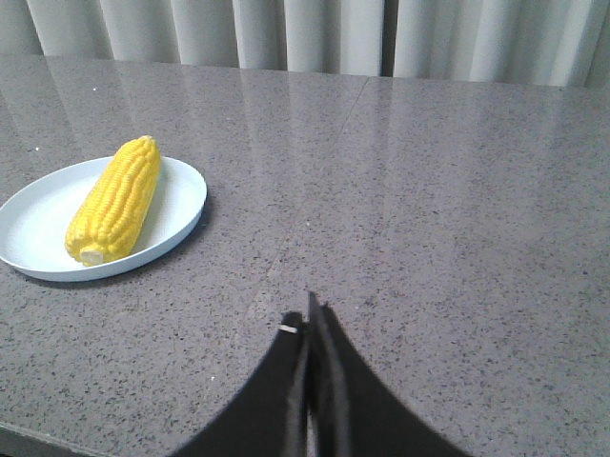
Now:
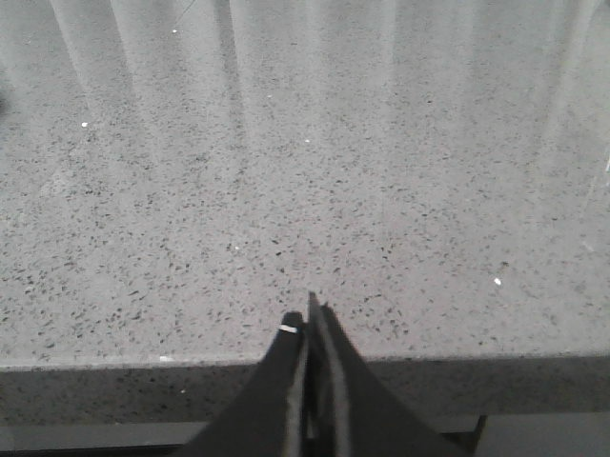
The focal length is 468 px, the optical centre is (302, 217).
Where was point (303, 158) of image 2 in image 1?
[457, 323]
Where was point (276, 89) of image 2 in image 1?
[436, 226]
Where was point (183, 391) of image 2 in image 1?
out of view
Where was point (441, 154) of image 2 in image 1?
[589, 349]
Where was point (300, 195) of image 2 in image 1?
[453, 369]
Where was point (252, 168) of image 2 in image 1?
[412, 326]
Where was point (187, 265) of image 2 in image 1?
hidden
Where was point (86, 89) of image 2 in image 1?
[275, 197]
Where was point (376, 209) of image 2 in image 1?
[521, 405]
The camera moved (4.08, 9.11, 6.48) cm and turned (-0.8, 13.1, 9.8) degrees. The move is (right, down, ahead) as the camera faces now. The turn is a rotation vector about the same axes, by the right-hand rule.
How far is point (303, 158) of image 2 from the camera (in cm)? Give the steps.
In image 1: (457, 323)
Lens distortion: small
Corrected for the turn = (457, 323) rotated by (0.8, -13.1, -9.8) degrees = (359, 293)
Disparity in y = 293 − 158 = 135 px
Pixels from centre = 293 − 217 = 76 px
Depth = (focal length × move down − pixels from centre × move ahead) / disparity = (468 × 9.11 − 76 × 6.48) / 135 = (4263.48 − 492.48) / 135 = 3771 / 135 = 27.9 cm
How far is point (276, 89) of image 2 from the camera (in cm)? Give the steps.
In image 1: (436, 226)
Lens distortion: small
Corrected for the turn = (436, 226) rotated by (0.8, -13.1, -9.8) degrees = (325, 206)
Disparity in y = 206 − 89 = 117 px
Pixels from centre = 206 − 217 = -11 px
Depth = (focal length × move down − pixels from centre × move ahead) / disparity = (468 × 9.11 − (-11) × 6.48) / 117 = (4263.48 − (-71.28)) / 117 = 4334.76 / 117 = 37.0 cm
